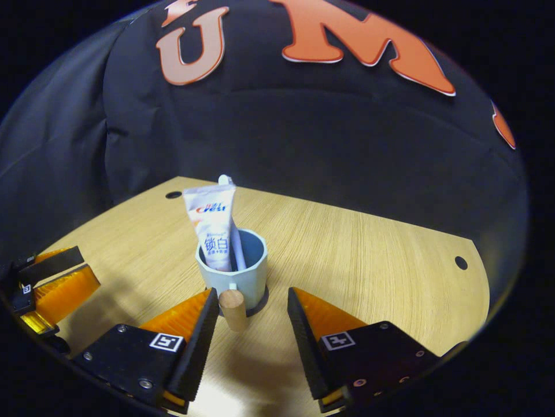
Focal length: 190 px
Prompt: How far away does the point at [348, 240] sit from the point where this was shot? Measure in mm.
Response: 367mm

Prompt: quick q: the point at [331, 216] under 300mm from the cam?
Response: no

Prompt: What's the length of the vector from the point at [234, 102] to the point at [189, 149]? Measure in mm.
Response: 258mm

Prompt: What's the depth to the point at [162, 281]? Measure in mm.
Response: 266mm

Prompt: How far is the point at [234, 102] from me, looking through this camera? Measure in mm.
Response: 400mm

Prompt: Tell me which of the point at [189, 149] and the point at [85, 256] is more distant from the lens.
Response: the point at [189, 149]

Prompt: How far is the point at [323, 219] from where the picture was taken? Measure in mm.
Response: 436mm

